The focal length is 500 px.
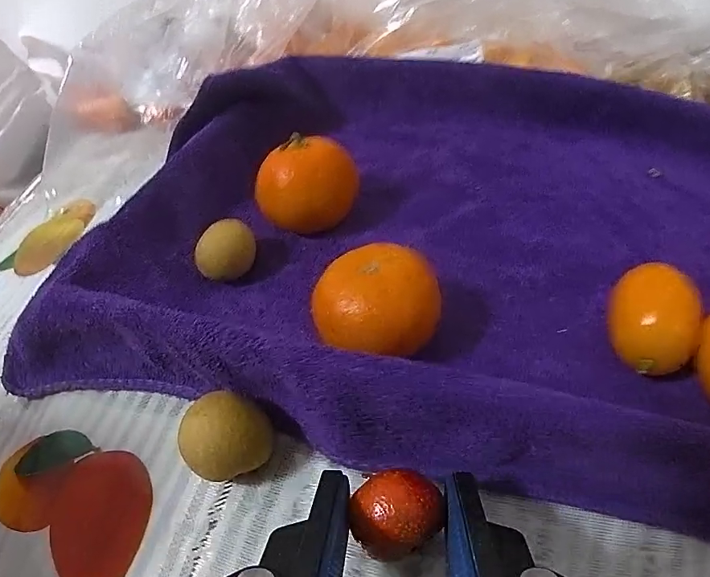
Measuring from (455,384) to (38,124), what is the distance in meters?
0.523

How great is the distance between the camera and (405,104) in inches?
10.64

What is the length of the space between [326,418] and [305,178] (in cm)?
10.0

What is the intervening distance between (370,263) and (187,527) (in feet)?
0.319

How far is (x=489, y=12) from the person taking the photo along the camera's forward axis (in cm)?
26.7

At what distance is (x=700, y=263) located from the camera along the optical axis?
16.8cm

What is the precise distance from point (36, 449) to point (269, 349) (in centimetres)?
11.7

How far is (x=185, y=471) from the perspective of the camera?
144 mm

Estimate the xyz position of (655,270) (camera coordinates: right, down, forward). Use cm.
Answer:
(9.2, -0.8, 13.3)

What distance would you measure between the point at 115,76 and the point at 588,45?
32.7cm

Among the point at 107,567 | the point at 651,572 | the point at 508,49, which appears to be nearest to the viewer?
the point at 651,572

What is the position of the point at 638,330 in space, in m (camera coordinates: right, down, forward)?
(0.083, 0.010, 0.128)

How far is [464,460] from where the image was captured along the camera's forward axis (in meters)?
0.118

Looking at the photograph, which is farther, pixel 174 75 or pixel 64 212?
pixel 174 75

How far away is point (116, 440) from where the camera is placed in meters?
0.156

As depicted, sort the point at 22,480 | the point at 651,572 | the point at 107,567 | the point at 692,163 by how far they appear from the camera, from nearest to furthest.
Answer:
1. the point at 651,572
2. the point at 107,567
3. the point at 22,480
4. the point at 692,163

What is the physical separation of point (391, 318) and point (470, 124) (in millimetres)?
162

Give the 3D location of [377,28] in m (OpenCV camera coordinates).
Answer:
(0.011, -0.166, 0.283)

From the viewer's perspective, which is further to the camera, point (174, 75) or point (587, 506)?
point (174, 75)

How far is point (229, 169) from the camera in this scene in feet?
0.763

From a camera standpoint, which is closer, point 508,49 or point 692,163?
point 692,163

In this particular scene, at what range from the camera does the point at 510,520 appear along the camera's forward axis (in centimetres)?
11.7

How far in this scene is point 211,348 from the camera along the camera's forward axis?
0.135 meters
